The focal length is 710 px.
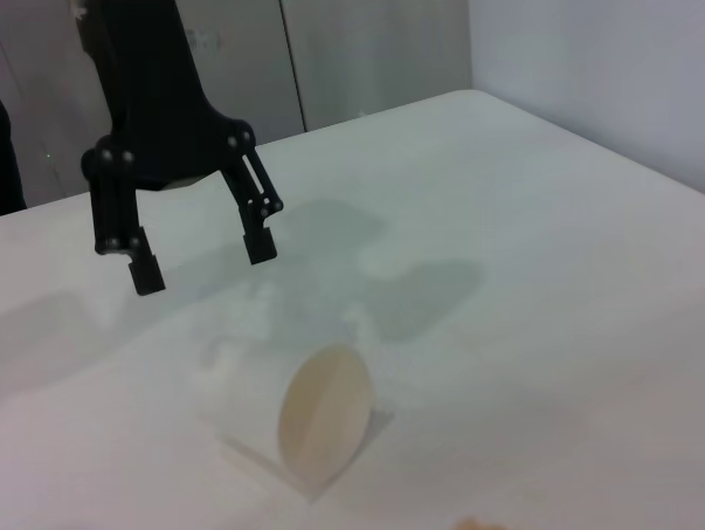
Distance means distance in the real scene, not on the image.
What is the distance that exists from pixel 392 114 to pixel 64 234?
37.7 centimetres

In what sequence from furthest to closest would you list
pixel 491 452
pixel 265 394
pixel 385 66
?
1. pixel 385 66
2. pixel 265 394
3. pixel 491 452

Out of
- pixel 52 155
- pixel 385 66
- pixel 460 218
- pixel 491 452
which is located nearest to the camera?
pixel 491 452

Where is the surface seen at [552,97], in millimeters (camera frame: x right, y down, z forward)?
(208, -174, 740)

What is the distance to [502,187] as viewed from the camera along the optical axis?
62.9 cm

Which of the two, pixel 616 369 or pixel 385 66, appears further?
pixel 385 66

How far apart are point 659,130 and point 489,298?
0.258 metres

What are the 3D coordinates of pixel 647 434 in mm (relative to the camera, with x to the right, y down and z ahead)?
(156, 90, 377)

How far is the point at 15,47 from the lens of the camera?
4.224ft

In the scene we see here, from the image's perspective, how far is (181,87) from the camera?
1.112ft

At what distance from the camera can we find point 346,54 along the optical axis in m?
1.256

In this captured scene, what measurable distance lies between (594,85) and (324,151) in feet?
0.894

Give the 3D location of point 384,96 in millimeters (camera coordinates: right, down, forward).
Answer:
(54, -286, 1203)

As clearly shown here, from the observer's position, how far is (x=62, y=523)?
14.66 inches

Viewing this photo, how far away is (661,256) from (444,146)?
270 mm

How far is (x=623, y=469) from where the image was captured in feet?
1.179

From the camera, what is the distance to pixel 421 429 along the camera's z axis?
39.7cm

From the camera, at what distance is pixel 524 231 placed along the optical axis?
0.563m

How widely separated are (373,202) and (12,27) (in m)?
0.959

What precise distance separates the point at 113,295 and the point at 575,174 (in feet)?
1.334

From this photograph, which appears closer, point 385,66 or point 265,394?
point 265,394

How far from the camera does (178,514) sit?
368mm

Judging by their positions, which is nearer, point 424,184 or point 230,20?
point 424,184
